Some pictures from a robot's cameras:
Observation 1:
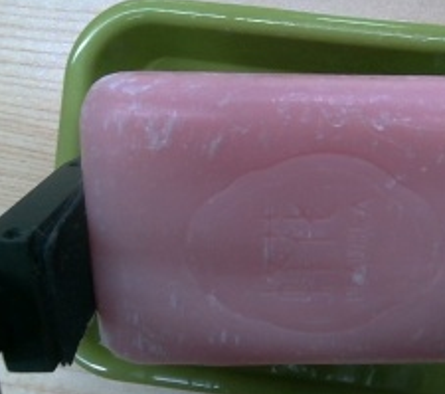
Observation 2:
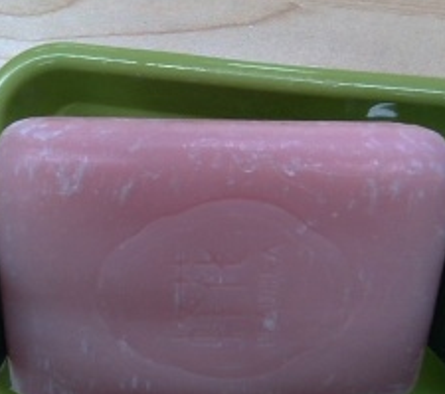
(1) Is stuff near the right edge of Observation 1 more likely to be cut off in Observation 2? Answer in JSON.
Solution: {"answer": "no"}
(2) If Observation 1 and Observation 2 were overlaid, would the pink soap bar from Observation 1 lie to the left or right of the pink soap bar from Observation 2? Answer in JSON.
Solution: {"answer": "right"}
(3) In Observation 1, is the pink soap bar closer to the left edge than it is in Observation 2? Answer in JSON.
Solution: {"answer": "no"}
